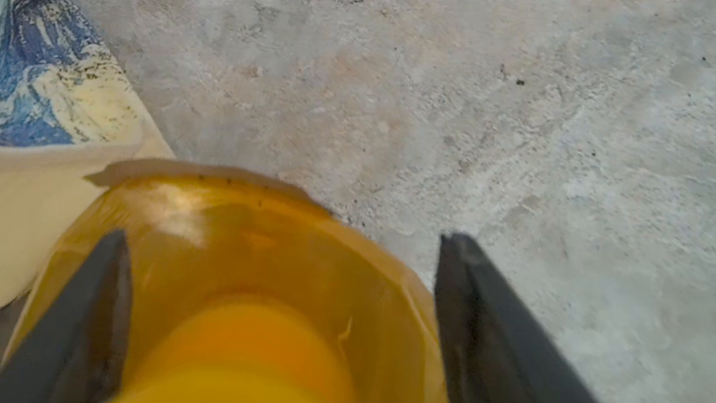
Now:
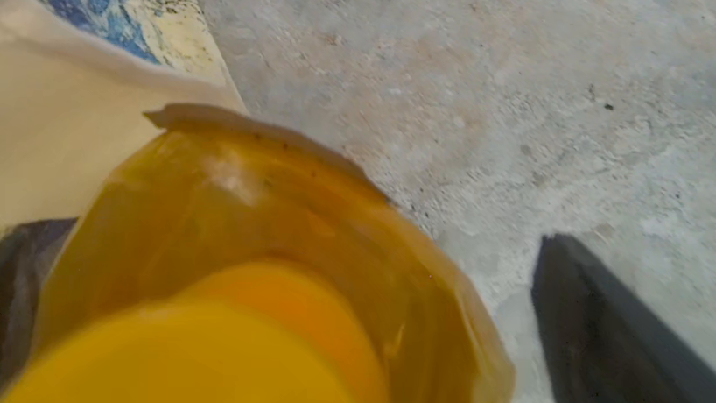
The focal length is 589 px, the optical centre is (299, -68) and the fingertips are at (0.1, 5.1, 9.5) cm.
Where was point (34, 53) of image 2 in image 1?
out of view
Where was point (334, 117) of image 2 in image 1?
[264, 148]
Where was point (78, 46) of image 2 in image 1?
out of view
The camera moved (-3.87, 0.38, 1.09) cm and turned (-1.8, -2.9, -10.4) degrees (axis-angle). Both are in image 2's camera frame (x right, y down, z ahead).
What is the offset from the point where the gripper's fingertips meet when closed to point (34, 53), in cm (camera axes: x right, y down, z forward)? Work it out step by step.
In image 1: out of view, so can't triangulate
Depth by eye ≈ 11.7 cm
Right of the camera ≈ -5.2 cm
Down from the camera ≈ 2.2 cm
From the fingertips = (right, down, depth) - fingertips = (-5.2, 2.2, 11.7) - (0.1, 5.1, 9.5) = (-5.3, -2.9, 2.2) cm
Between the fingers? no
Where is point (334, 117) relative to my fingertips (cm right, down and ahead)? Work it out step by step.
In image 1: (264, 148)
Lens distortion: small
Without the rotation = (264, 148) rotated by (1.8, 2.9, 10.4) degrees = (258, 120)
Parallax in x = 258 - 334 = -76 px
Pixels from centre = 258 - 299 = -41 px
Depth = (focal length * move right - pixels from centre * move ahead) / parallax = (589 * (-3.87) - (-41) * 1.09) / (-76) = (-2279.43 - (-44.69)) / (-76) = -2234.74 / (-76) = 29.4 cm
Right of the camera ≈ 1.8 cm
Down from the camera ≈ 8.7 cm
From the fingertips = (right, down, depth) - fingertips = (1.8, 8.7, 29.4) - (0.1, 5.1, 9.5) = (1.7, 3.6, 19.9) cm
Between the fingers? no
